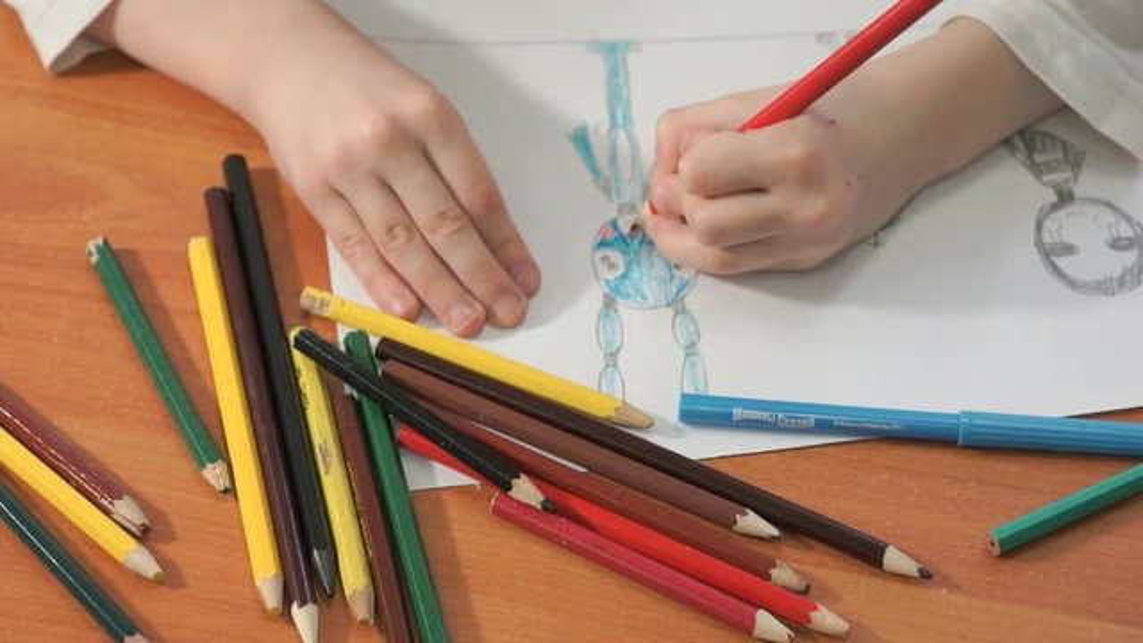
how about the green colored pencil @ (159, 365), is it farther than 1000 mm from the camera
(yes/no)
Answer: No
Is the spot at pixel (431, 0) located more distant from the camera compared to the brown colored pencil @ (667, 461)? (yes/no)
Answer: Yes
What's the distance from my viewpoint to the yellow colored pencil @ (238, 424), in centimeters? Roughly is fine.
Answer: Depth: 55 cm.
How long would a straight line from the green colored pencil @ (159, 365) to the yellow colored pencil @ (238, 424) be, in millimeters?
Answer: Somewhere around 33 mm.
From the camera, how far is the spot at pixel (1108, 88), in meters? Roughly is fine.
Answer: Roughly 0.63 m.
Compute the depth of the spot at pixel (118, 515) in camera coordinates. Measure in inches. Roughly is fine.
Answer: 21 in from the camera.
